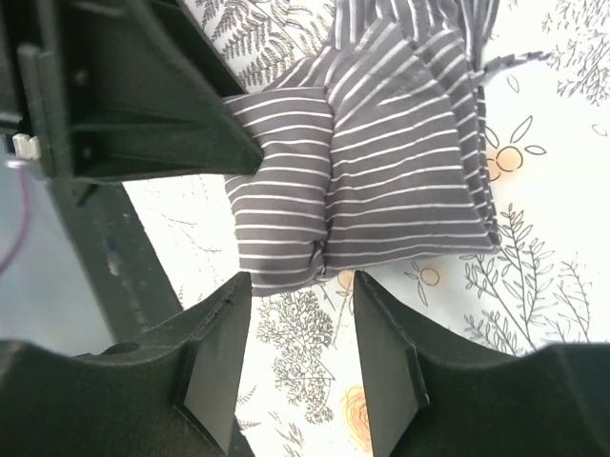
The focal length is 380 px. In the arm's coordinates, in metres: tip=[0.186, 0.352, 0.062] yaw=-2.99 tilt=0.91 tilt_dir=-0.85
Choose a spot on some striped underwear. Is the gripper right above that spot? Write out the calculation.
Striped underwear: at (372, 176)
Spot straight below the gripper: (337, 267)
Offset right in the image ≈ 0.017 m
Offset up in the image ≈ 0.041 m
Image right, in the arm's axes = (cos(yaw), sin(yaw)) = (cos(-2.99), sin(-2.99)) = (-0.989, -0.151)
Image up, in the arm's axes = (-sin(yaw), cos(yaw)) = (0.151, -0.989)
Move = offset right · image right + offset up · image up = 0.017 · (-0.989, -0.151) + 0.041 · (0.151, -0.989) = (-0.011, -0.043) m
Goal = tip + move = (0.186, 0.352) + (-0.011, -0.043) = (0.175, 0.309) m
Distance to move = √((-0.011)² + (-0.043)²) = 0.044 m
Lined up (within 0.02 m)? 0.044 ≥ 0.02, so no
